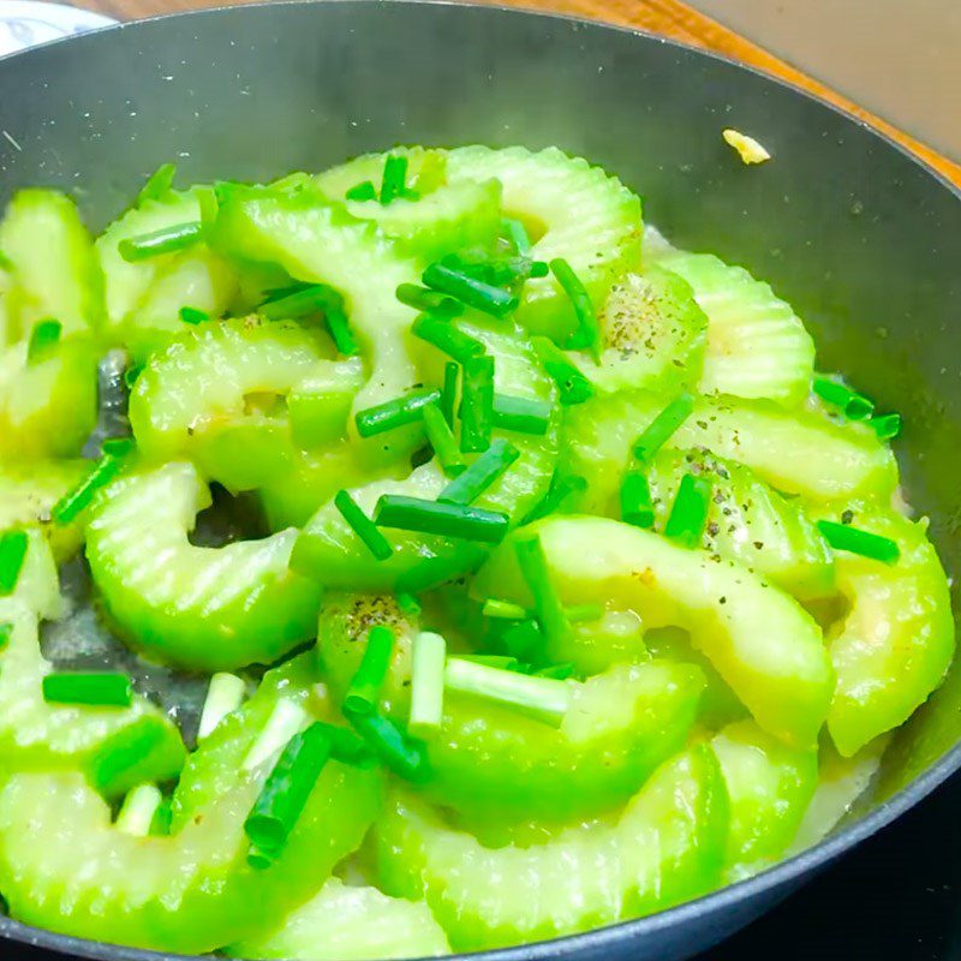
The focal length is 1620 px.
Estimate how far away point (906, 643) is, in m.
0.336
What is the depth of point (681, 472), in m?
0.349
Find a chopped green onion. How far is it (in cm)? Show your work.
Location: (286, 793)
Endpoints: (254, 865), (318, 727)
Size in the image = sqrt((318 - 254)^2 + (865 - 727)^2) = 152 px
Physical size: about 2.8 cm
Depth = focal length * physical size / size in the image = 1620 * 2.8 / 152 = 29.8 cm
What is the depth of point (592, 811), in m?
0.314
